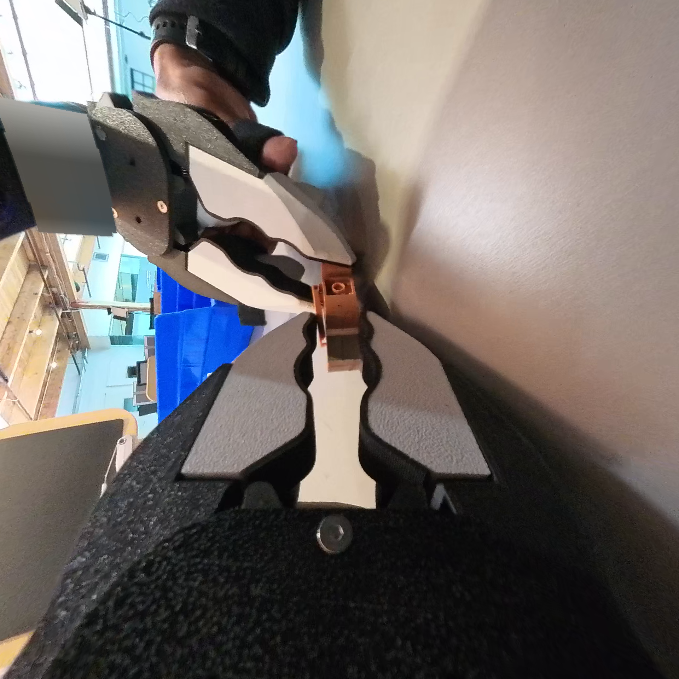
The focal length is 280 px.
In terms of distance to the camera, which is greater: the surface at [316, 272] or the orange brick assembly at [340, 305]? the surface at [316, 272]
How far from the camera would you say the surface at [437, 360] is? 96 millimetres
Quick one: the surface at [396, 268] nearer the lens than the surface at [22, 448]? yep
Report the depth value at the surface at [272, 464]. 65 millimetres
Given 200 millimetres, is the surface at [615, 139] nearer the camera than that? yep
